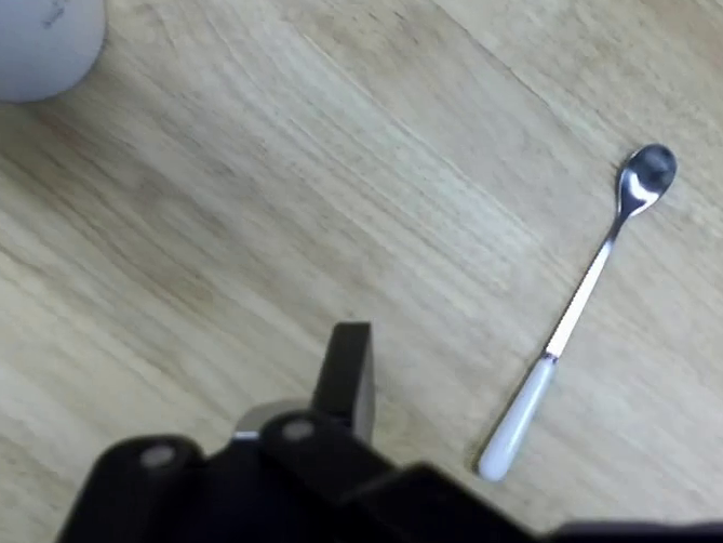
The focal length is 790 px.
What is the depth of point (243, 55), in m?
0.345
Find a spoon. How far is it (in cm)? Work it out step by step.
Pixel: (577, 304)
Opposite edges: (477, 473), (663, 146)
Apparent size = sqrt((663 - 477)^2 + (473 - 146)^2) = 376 px
Real size: about 17.9 cm
Depth = focal length * real size / apparent size = 790 * 17.9 / 376 = 37.6 cm
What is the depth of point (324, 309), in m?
0.352
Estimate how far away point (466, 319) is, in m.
0.365
